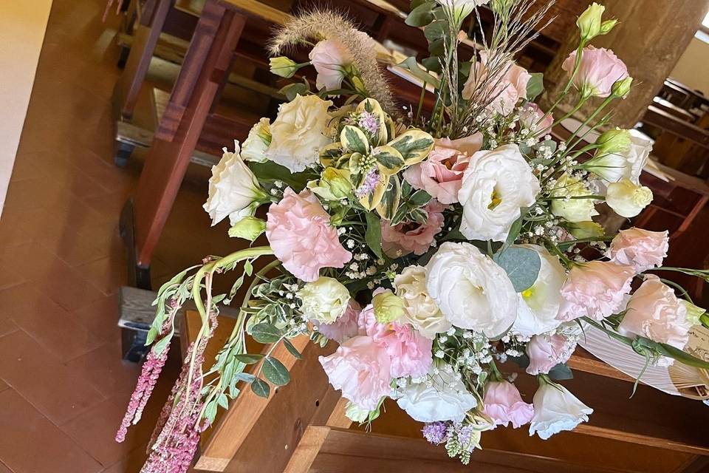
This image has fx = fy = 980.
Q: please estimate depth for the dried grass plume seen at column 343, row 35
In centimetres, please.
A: Approximately 77.9 cm.
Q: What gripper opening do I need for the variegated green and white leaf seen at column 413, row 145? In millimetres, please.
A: Approximately 23 mm.
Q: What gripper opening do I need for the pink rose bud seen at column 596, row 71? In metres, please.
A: Approximately 0.053 m.
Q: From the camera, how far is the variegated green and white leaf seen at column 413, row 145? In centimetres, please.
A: Approximately 67.2 cm.
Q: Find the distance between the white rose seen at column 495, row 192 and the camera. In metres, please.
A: Approximately 0.656 m.
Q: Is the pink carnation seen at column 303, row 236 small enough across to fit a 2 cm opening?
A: Nope.
